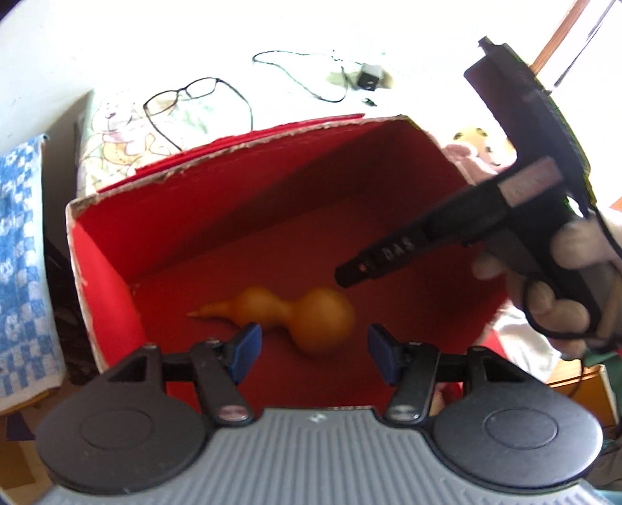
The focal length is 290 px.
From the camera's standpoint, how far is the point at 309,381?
233 millimetres

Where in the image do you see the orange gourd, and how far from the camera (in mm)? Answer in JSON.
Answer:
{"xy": [306, 315], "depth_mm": 223}

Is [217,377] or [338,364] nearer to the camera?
[217,377]

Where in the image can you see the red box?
(241,194)

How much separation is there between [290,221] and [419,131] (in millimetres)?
157

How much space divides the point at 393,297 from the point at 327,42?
0.620m

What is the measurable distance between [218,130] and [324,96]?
0.197 metres

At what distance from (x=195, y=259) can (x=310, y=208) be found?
12.7 cm

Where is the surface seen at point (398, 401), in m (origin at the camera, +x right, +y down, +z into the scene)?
(0.019, 0.036, 0.066)

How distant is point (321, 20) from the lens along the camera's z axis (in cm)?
48.6

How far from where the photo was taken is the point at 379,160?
28.3 cm

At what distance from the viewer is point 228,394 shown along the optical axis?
0.224 ft

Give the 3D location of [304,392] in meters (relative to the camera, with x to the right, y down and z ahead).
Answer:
(-0.014, 0.113, 0.229)

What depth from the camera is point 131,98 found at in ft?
1.130

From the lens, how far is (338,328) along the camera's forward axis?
0.225m

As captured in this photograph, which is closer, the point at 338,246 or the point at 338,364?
the point at 338,364

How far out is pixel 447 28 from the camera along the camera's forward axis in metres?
0.597

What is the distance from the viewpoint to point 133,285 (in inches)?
9.08

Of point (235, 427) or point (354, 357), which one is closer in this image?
point (235, 427)
